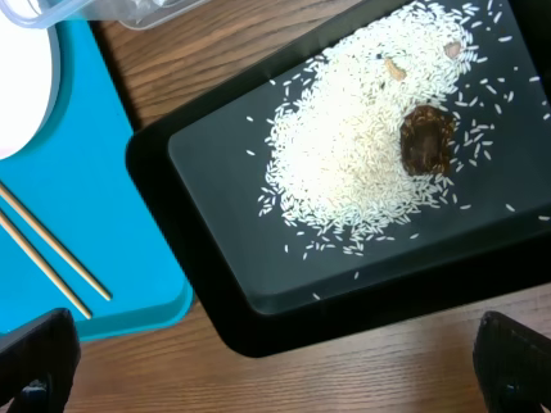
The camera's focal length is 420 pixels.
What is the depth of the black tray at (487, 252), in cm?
26.8
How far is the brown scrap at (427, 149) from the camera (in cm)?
26.6
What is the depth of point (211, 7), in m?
0.285
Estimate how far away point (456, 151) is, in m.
0.262
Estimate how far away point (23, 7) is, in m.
0.211
